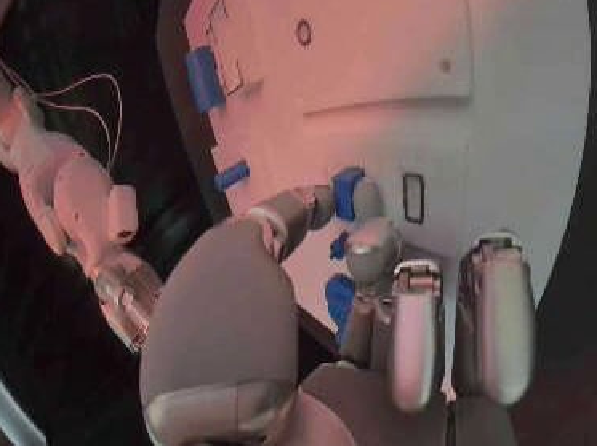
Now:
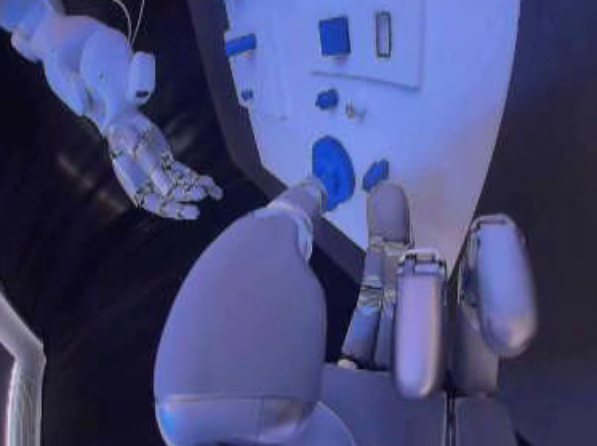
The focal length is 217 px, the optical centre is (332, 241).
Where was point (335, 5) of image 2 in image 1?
[346, 150]
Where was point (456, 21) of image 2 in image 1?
[504, 186]
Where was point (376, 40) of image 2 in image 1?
[404, 202]
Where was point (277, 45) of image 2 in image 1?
[274, 178]
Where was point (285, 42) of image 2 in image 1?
[284, 178]
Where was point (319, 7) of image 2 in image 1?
[324, 148]
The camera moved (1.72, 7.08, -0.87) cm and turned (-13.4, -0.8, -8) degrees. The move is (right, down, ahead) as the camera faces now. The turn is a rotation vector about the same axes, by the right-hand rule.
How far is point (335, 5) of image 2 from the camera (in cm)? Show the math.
Same point in image 1: (346, 150)
Lens distortion: too large to triangulate
Depth ≈ 12.9 cm
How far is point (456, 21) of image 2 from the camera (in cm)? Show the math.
Same point in image 1: (504, 186)
Lens distortion: too large to triangulate
Depth ≈ 8.5 cm
